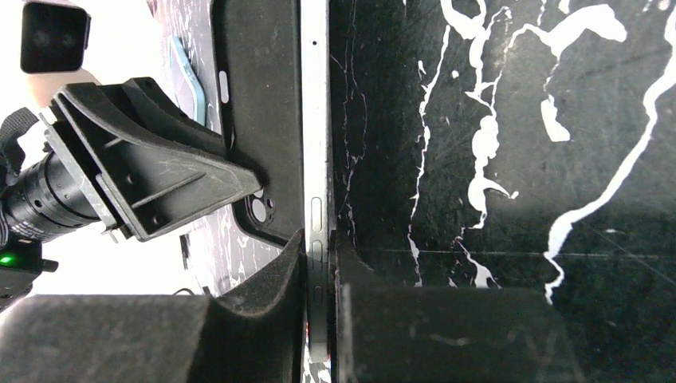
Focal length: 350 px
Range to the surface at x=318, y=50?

10.3 cm.

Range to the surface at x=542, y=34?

8.3 cm.

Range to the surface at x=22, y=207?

23.5 cm.

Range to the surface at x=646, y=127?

6.9 cm.

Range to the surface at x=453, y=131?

11.0 cm.

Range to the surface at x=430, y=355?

3.0 cm.

